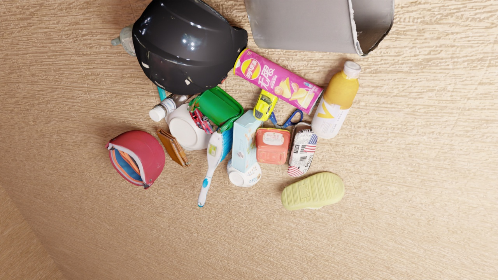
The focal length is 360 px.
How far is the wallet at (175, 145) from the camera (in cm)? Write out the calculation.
Edge pixels: (160, 129), (185, 167)
Actual span parallel to the image plane ≈ 15.0 cm
Span in pixels = √((185 − 160)² + (167 − 129)²) = 45 px
Depth = focal length × actual span / span in pixels = 360 × 15.0 / 45 = 120.0 cm
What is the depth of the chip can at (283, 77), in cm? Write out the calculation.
Edge pixels: (237, 58), (316, 102)
Actual span parallel to the image plane ≈ 21.4 cm
Span in pixels = √((316 − 237)² + (102 − 58)²) = 90 px
Depth = focal length × actual span / span in pixels = 360 × 21.4 / 90 = 85.6 cm
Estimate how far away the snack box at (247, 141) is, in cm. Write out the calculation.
Edge pixels: (250, 109), (240, 171)
Actual span parallel to the image plane ≈ 17.5 cm
Span in pixels = √((250 − 240)² + (171 − 109)²) = 63 px
Depth = focal length × actual span / span in pixels = 360 × 17.5 / 63 = 100.0 cm
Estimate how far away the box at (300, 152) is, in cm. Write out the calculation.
Edge pixels: (306, 122), (298, 176)
Actual span parallel to the image plane ≈ 14.2 cm
Span in pixels = √((306 − 298)² + (176 − 122)²) = 55 px
Depth = focal length × actual span / span in pixels = 360 × 14.2 / 55 = 92.9 cm
